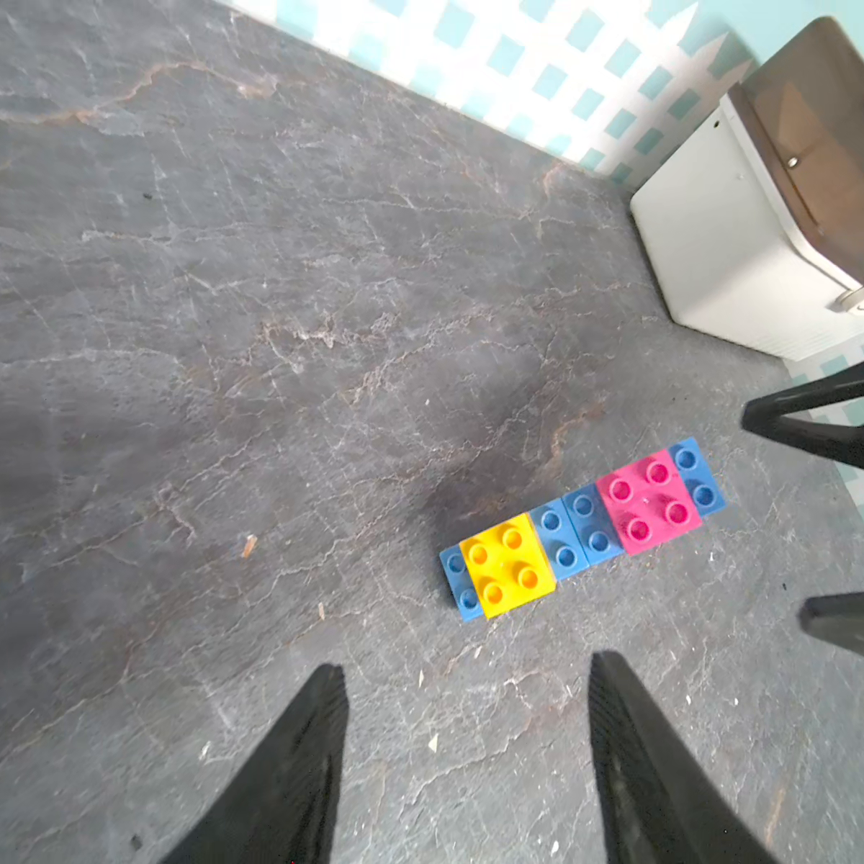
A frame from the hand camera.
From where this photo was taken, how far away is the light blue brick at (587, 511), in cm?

I'd estimate 21.5 centimeters.

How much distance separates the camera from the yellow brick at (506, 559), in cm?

Looks like 21.3 centimeters.

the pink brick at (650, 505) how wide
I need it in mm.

The pink brick at (650, 505): about 33 millimeters.

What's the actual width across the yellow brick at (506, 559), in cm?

Around 3.3 centimeters, I'd say.

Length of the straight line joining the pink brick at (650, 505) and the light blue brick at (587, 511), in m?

Somewhere around 0.027 meters.

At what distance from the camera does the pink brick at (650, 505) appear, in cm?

Around 20.1 centimeters.

